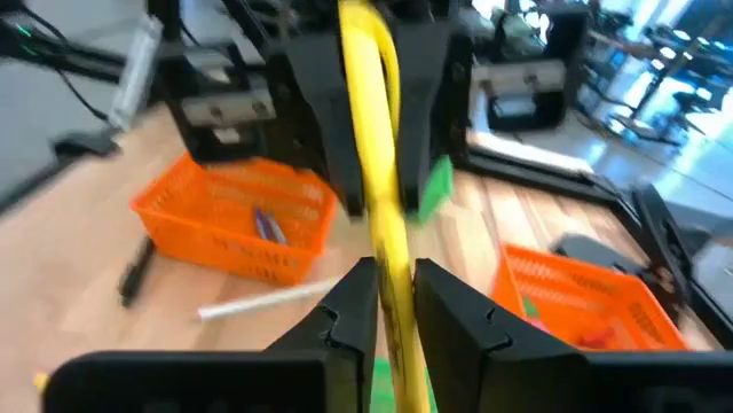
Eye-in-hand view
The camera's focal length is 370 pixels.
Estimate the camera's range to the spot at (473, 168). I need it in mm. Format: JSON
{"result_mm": 592}

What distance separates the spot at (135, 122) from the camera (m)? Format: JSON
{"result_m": 0.471}

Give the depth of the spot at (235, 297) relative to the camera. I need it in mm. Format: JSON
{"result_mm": 305}

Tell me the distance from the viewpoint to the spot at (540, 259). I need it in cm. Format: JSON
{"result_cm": 36.4}

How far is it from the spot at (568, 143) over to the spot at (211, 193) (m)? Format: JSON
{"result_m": 3.763}

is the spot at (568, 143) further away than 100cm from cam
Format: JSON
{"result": true}

